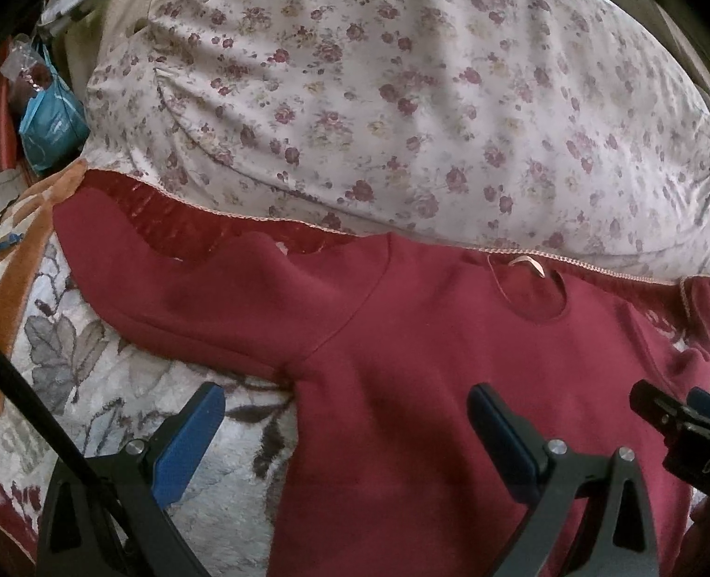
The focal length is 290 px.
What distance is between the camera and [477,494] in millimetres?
107

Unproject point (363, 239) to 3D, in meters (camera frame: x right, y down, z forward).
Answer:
(0.008, -0.048, 0.283)

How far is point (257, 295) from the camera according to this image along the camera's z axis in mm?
205

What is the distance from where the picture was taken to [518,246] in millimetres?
327

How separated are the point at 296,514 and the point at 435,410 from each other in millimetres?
94

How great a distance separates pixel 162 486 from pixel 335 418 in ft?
0.339

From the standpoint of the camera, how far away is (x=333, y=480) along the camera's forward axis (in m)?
0.119

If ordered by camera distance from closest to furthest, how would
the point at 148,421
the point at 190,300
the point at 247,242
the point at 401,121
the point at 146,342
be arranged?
the point at 148,421 → the point at 146,342 → the point at 190,300 → the point at 247,242 → the point at 401,121

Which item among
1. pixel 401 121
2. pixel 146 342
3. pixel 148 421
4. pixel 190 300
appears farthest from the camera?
pixel 401 121

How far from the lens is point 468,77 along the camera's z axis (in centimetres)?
26.5

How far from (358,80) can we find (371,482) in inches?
15.75

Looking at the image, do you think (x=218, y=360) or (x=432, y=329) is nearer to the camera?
(x=218, y=360)

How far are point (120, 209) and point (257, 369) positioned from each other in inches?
12.26

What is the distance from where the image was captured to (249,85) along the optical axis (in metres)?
0.311

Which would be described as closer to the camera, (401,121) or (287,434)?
(287,434)

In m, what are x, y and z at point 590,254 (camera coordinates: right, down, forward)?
(0.336, -0.052, 0.305)

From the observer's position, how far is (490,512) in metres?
0.098

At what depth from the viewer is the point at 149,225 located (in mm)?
299

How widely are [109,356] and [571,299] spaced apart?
1.534 ft

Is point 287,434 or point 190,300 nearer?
point 287,434

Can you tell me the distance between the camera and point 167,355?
177mm

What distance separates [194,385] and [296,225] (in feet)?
0.750

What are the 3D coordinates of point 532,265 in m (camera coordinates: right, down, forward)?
(0.198, -0.028, 0.275)
